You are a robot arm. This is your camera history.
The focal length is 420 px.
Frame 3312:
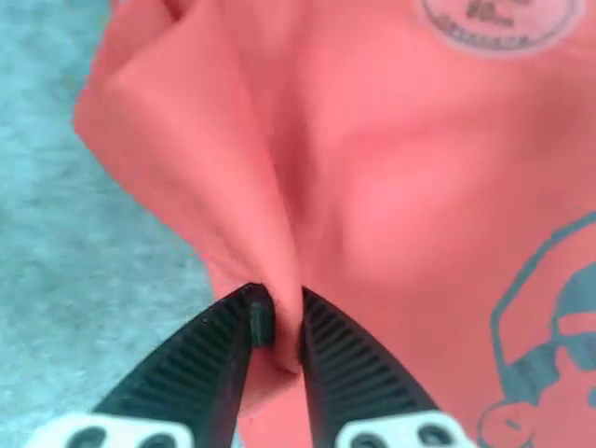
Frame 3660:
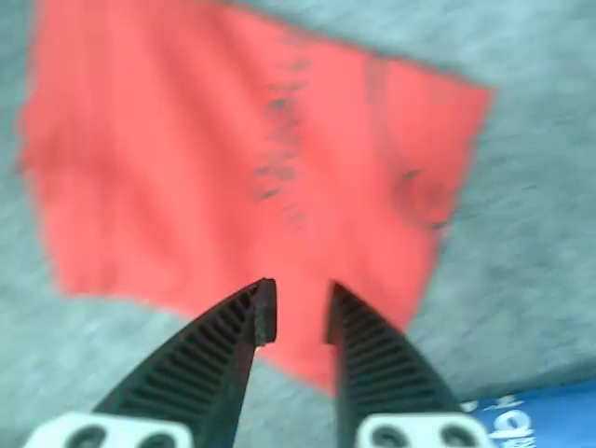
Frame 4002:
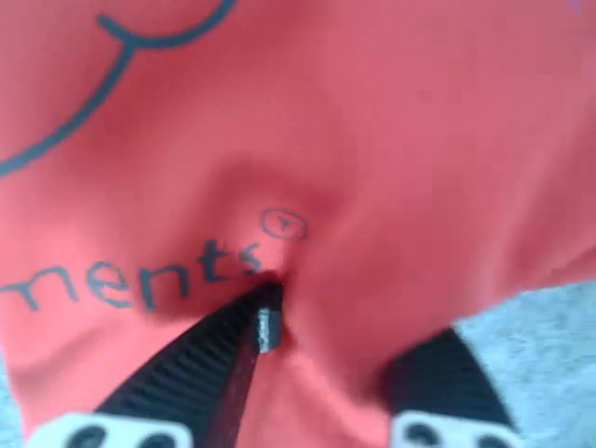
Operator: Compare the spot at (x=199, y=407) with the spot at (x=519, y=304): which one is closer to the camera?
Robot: The spot at (x=199, y=407)
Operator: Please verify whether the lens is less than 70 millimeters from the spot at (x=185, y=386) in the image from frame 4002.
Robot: No
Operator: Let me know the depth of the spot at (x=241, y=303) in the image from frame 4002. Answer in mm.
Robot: 116 millimeters
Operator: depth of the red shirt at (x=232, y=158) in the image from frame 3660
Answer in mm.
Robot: 186 millimeters
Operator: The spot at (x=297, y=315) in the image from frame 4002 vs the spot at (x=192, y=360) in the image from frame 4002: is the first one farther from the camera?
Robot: Yes
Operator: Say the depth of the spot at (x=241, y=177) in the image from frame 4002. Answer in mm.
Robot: 106 millimeters
